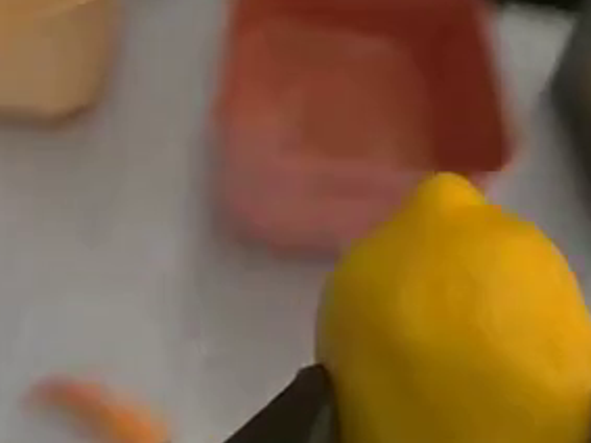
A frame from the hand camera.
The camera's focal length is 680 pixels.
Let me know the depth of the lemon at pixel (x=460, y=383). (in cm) Maybe 8.3 cm.
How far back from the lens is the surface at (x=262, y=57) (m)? Close to 0.427 m.
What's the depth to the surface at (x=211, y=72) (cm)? Close to 41.5 cm.
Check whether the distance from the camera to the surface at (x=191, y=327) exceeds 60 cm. no
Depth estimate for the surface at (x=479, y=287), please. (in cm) That's 8.7 cm.
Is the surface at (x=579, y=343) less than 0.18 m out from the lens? yes
